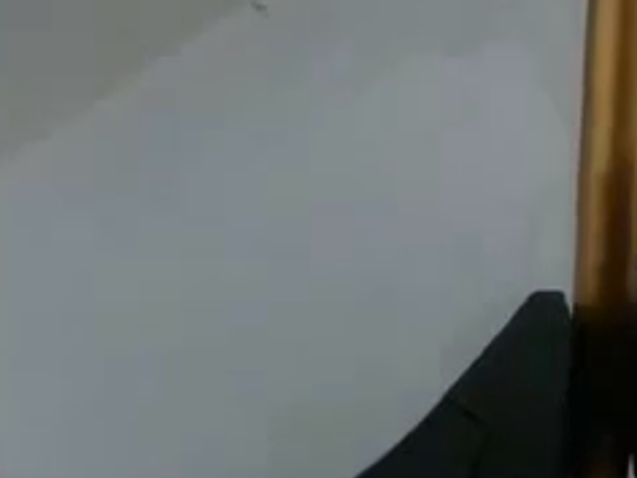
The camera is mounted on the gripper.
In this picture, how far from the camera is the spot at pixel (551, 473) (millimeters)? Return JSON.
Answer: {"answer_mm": 63}
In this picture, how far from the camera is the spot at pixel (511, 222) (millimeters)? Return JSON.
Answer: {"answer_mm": 146}
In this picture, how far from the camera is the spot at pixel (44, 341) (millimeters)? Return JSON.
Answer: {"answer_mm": 166}
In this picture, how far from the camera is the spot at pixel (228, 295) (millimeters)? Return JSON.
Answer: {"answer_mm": 158}
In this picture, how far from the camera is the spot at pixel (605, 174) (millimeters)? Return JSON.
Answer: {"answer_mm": 92}
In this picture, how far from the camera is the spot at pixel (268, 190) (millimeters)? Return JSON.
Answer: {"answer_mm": 159}
